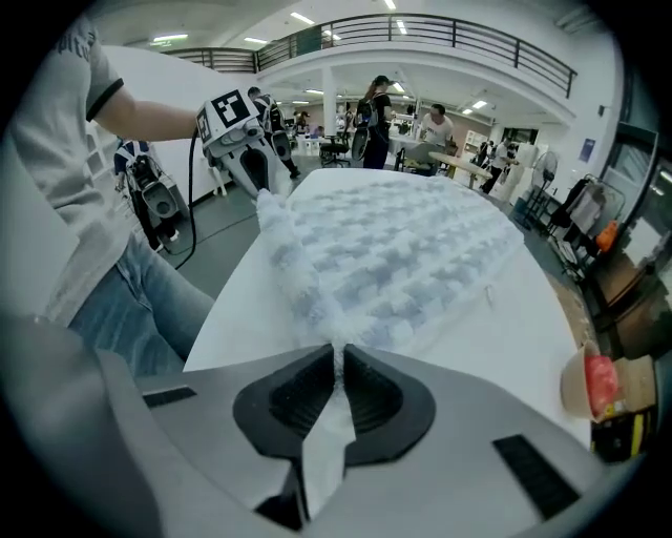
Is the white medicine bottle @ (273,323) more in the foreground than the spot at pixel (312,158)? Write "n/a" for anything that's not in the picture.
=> n/a
What is the range offset of the spot at pixel (395,228) behind the towel @ (398,252) (millimetres)? Write "n/a" for anything that's not in the picture.
=> Roughly 31 millimetres.
What's the camera's distance to the spot at pixel (406,349) (millimetres)?
=> Roughly 136 millimetres.
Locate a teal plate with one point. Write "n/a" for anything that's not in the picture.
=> n/a
Assess if the spot at pixel (305,128) is at a larger distance from the camera than the spot at pixel (366,274).
=> Yes.
